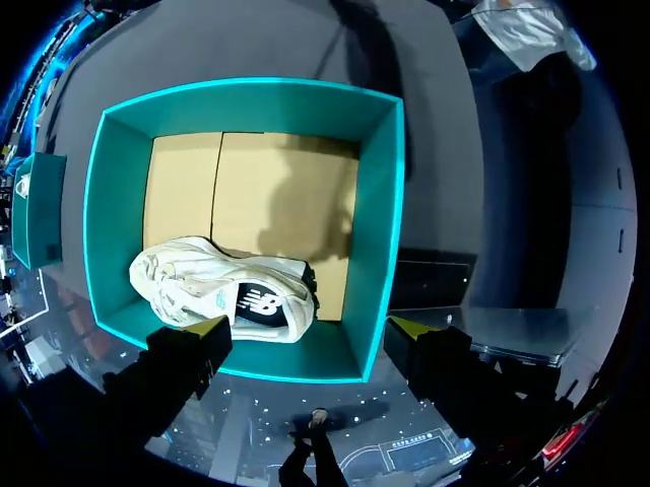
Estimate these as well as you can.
- If I'm looking through this camera, how far away is the box seen at (378,202)? Round it. Reply in plain English.
- 0.22 m from the camera.
- How much distance lies between the point at (424,273) and the box seen at (378,202), point to point? Round it. Reply in plain English.
- About 0.20 m apart.
- Is the point at (207,267) nearer to the point the photo was taken from than the point at (258,147)?
- yes
- From this vantage point, how far off is the point at (326,329)? Round it. Reply in plain English.
- The point at (326,329) sits about 0.30 m away.
